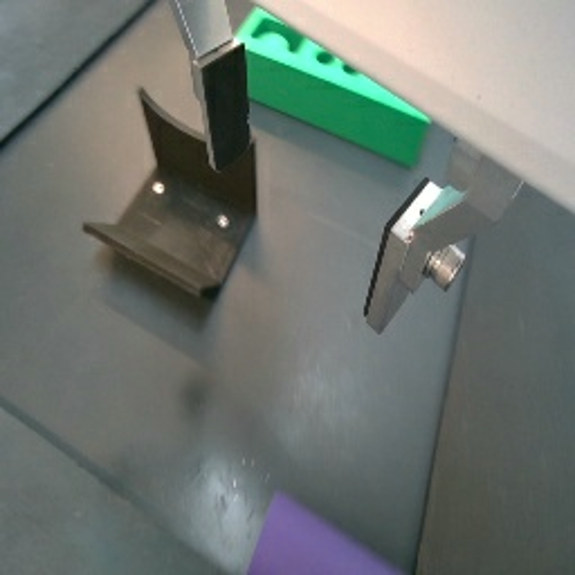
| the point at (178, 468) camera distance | 0.261 m |
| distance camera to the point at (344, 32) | 0.077 m |
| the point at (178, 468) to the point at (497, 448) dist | 0.226 m |
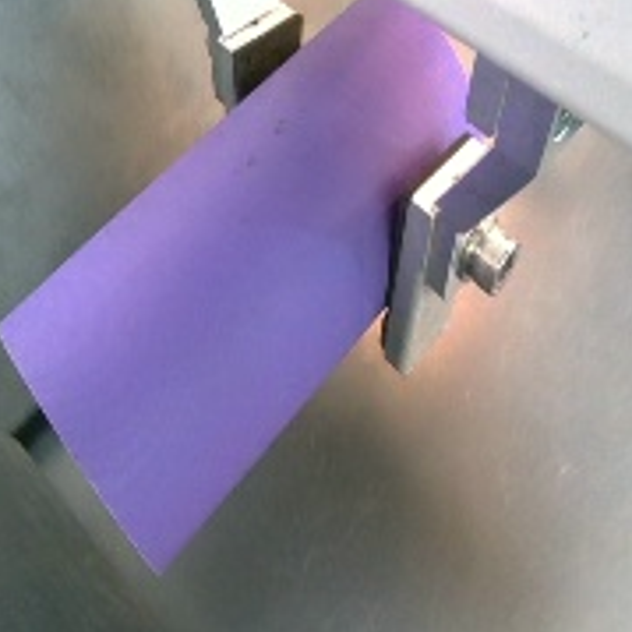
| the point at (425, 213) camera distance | 0.117 m |
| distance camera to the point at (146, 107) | 0.194 m |
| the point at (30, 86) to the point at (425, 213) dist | 0.133 m |
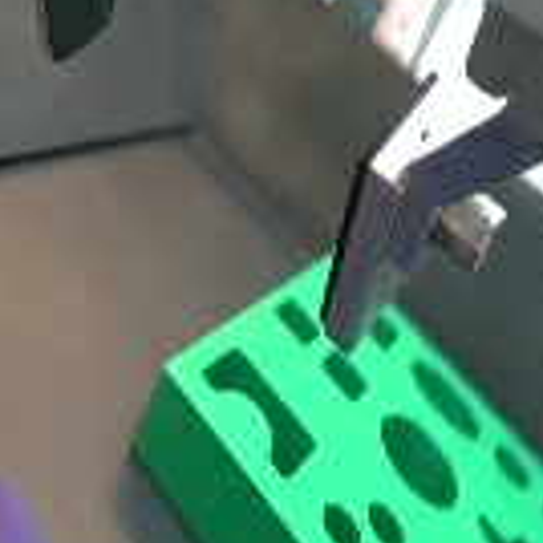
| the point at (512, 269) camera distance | 0.544 m |
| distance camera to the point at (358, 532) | 0.330 m |
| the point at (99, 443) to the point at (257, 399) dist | 0.093 m |
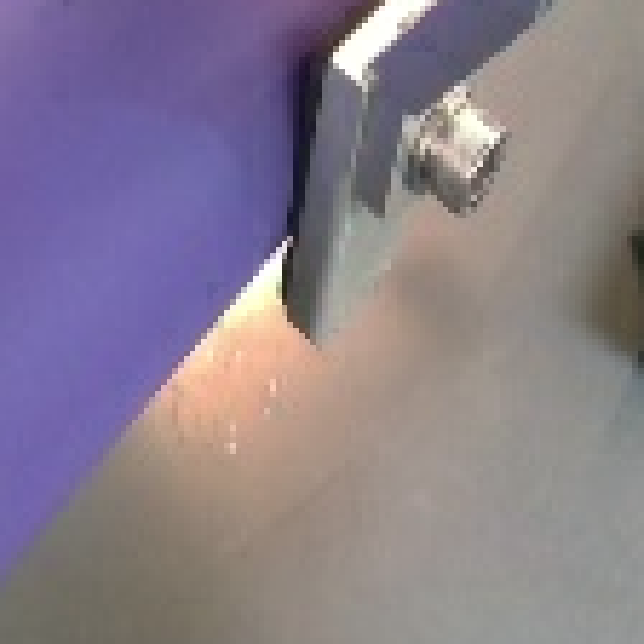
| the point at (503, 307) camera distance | 0.292 m |
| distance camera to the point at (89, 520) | 0.236 m |
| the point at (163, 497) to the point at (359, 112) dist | 0.148 m |
